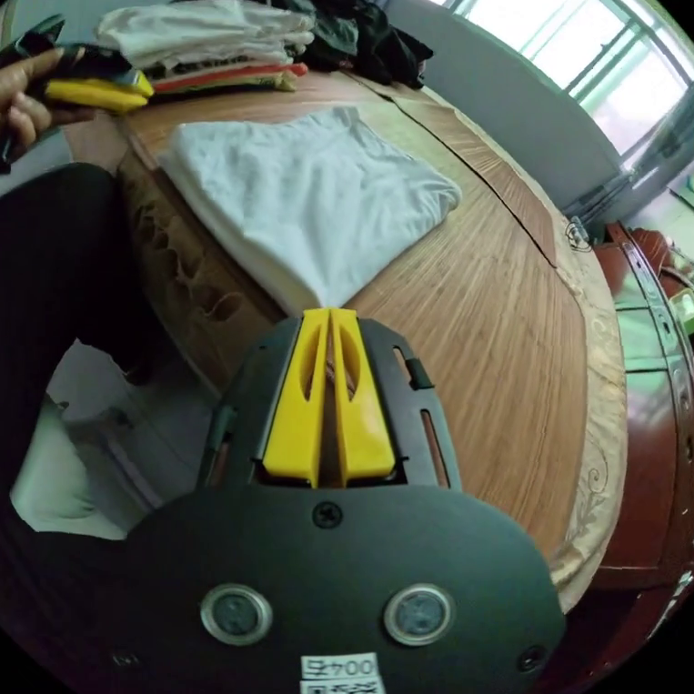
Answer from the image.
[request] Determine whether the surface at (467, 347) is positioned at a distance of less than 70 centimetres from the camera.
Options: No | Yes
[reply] Yes
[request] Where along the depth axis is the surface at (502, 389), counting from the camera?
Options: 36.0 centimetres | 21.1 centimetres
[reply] 36.0 centimetres
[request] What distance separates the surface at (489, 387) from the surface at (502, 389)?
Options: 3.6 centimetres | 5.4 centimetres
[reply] 3.6 centimetres
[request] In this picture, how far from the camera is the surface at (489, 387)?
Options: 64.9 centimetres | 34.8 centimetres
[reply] 34.8 centimetres
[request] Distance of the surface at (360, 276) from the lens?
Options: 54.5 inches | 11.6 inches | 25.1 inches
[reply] 11.6 inches
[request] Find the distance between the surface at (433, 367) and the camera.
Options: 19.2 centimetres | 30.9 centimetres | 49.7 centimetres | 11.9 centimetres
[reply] 30.9 centimetres
